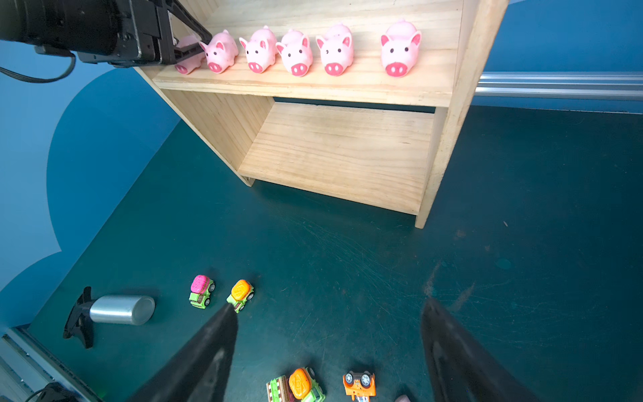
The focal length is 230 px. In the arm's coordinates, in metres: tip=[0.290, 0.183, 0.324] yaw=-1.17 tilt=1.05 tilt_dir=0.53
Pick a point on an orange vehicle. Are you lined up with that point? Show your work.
Orange vehicle: pixel (358, 381)
Spot straight below the gripper: (366, 331)
Gap right in the picture: about -0.017 m
Gap up in the picture: about -0.055 m
Picture right, in the arm's axes = (cos(yaw), sin(yaw)) = (cos(-1.17), sin(-1.17)) = (0.390, -0.921)
Picture up, in the arm's axes = (-sin(yaw), cos(yaw)) = (0.921, 0.390)
Move = gap right * picture right + gap up * picture up = -0.017 * (0.390, -0.921) + (-0.055) * (0.921, 0.390) = (-0.057, -0.006) m
New position = tip + move = (0.290, 0.183) + (-0.057, -0.006) = (0.233, 0.177) m
Length of the move = sqrt((-0.057)^2 + (-0.006)^2) = 0.057 m
Lined up (within 0.02 m)? 0.057 >= 0.02, so no
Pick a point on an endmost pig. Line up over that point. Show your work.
Endmost pig: pixel (400, 41)
Spot straight below the gripper: (366, 331)
Gap right in the picture: about 0.066 m
Gap up in the picture: about 0.182 m
Picture right, in the arm's axes = (cos(yaw), sin(yaw)) = (cos(-1.17), sin(-1.17)) = (0.390, -0.921)
Picture up, in the arm's axes = (-sin(yaw), cos(yaw)) = (0.921, 0.390)
Move = gap right * picture right + gap up * picture up = 0.066 * (0.390, -0.921) + 0.182 * (0.921, 0.390) = (0.193, 0.010) m
New position = tip + move = (0.290, 0.183) + (0.193, 0.010) = (0.483, 0.193) m
Length of the move = sqrt(0.193^2 + 0.010^2) = 0.193 m
Lined up before moving (within 0.02 m)? 0.193 >= 0.02, so no
